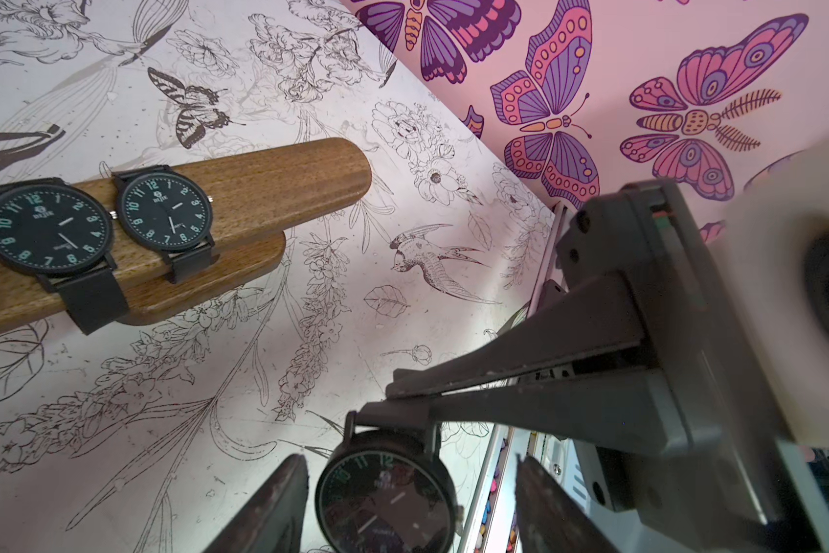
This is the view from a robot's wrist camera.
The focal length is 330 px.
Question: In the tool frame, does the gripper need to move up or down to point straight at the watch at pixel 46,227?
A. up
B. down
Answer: A

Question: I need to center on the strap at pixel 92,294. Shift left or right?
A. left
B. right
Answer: A

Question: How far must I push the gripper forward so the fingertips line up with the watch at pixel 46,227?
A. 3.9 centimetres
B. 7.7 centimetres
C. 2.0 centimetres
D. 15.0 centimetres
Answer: B

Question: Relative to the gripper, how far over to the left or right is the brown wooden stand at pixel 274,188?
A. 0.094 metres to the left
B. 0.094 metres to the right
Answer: A

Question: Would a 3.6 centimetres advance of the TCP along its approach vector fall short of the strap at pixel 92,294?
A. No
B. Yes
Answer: B

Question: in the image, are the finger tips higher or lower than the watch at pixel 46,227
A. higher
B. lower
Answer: B

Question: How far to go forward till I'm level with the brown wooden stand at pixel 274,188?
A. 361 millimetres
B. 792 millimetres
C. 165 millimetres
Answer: C

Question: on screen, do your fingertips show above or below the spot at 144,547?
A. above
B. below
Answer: A

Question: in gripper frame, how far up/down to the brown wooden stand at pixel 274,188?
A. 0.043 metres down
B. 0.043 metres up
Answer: B

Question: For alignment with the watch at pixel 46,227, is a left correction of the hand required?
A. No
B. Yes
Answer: B

